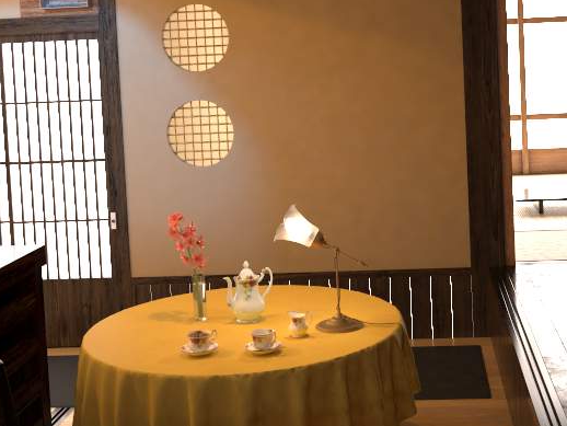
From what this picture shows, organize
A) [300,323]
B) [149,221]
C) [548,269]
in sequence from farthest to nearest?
[149,221] → [548,269] → [300,323]

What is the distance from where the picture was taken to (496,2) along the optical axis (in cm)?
572

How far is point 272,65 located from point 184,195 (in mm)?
990

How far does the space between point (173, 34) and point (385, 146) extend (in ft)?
8.53

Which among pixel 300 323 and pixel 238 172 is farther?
pixel 238 172

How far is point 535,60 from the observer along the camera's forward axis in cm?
1386

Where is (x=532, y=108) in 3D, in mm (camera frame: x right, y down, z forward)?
(3651, -1511, 13951)

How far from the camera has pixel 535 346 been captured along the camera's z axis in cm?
439

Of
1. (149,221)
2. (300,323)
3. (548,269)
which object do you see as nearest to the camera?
(300,323)

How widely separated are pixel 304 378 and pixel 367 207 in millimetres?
2613

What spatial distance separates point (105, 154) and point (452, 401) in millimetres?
2666

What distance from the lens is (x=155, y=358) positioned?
3744mm

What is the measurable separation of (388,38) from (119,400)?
3.06 metres

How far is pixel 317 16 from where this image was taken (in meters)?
5.88

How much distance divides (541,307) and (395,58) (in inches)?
70.0

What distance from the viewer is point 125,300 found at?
20.8ft

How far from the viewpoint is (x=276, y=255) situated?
6162mm

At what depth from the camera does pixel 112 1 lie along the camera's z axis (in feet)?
19.8

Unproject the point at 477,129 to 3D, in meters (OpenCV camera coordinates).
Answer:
(1.19, -0.50, 5.85)

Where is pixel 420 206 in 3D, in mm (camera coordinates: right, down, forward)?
(849, -39, 5987)

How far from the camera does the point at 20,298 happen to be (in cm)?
444
